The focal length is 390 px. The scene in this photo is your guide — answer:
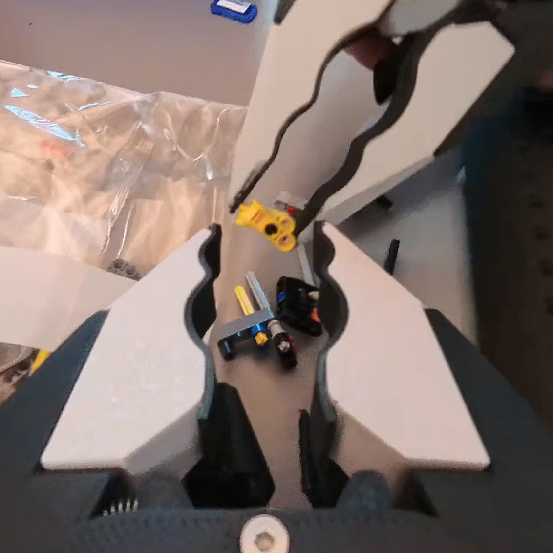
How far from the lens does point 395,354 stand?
0.268 feet

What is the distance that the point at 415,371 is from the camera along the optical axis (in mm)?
78

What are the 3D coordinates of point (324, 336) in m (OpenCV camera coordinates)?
(0.024, 0.030, 0.201)

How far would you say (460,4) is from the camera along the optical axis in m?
0.14

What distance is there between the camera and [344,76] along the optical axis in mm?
301

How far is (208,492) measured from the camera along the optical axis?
0.14m

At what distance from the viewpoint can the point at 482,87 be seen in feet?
0.44

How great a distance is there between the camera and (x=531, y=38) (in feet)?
0.43

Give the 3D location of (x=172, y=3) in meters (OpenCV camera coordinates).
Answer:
(-0.089, -0.234, 0.330)

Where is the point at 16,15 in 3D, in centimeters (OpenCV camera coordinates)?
(-20.7, -20.9, 30.6)

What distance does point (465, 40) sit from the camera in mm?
130

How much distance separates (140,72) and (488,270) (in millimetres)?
269

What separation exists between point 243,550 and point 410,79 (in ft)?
0.47

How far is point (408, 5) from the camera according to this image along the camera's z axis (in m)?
0.14
